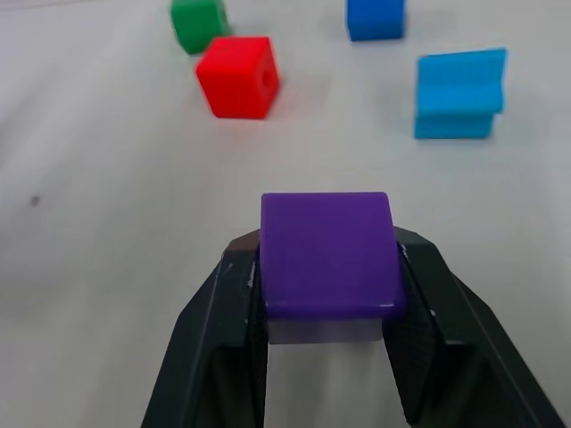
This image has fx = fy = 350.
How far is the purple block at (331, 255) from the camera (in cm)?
8.0
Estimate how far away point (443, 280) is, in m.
0.064
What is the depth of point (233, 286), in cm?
6.3
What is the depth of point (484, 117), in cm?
13.9
